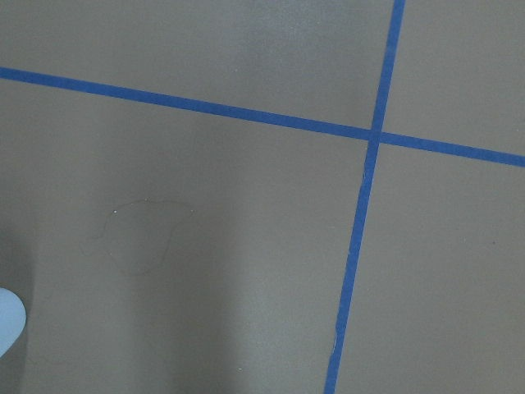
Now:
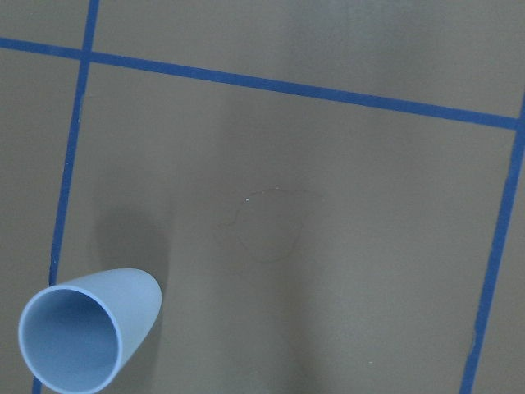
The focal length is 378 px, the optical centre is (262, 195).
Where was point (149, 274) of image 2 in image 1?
[12, 292]
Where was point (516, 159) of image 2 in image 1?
[368, 169]
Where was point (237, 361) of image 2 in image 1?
[108, 377]
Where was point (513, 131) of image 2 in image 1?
[366, 141]
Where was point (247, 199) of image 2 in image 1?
[114, 210]
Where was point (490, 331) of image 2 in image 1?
[351, 330]
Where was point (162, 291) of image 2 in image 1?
[27, 310]
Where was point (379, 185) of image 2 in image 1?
[245, 195]
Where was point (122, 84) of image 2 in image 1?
out of view
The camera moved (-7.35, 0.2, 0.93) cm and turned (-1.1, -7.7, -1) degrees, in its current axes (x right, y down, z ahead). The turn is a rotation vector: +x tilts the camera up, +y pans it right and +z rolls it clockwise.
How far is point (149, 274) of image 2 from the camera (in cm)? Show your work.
Same point in image 1: (12, 292)
Lens distortion: small
Without the rotation = (12, 292) rotated by (1.1, 7.7, 1) degrees = (79, 274)
Disparity in x = 79 - 149 = -70 px
Pixels from centre = 79 - 262 = -183 px
Depth = (focal length * move right - pixels from centre * move ahead) / disparity = (378 * (-7.35) - (-183) * 0.93) / (-70) = (-2778.3 - (-170.19)) / (-70) = -2608.11 / (-70) = 37.3 cm
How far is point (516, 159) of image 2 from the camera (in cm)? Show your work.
Same point in image 1: (368, 169)
Lens distortion: small
Without the rotation = (368, 169) rotated by (1.1, 7.7, 1) degrees = (426, 163)
Disparity in x = 426 - 516 = -90 px
Pixels from centre = 426 - 262 = 164 px
Depth = (focal length * move right - pixels from centre * move ahead) / disparity = (378 * (-7.35) - 164 * 0.93) / (-90) = (-2778.3 - 152.52) / (-90) = -2930.82 / (-90) = 32.6 cm
